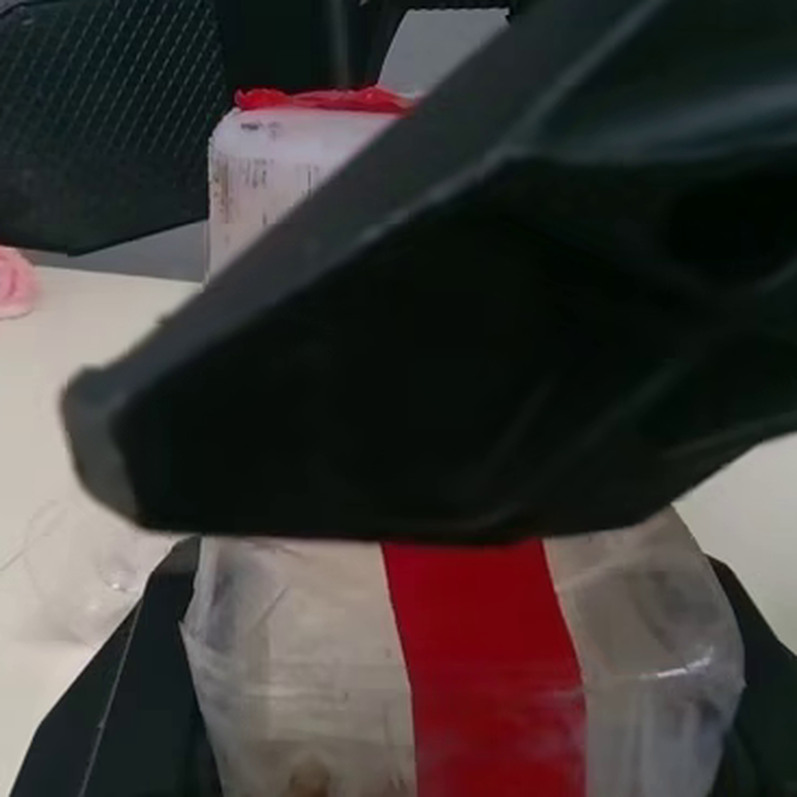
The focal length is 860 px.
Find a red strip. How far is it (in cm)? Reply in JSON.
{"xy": [487, 750], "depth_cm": 5.8}
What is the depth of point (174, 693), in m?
0.064
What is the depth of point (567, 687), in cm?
5.7
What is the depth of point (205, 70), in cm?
10.2
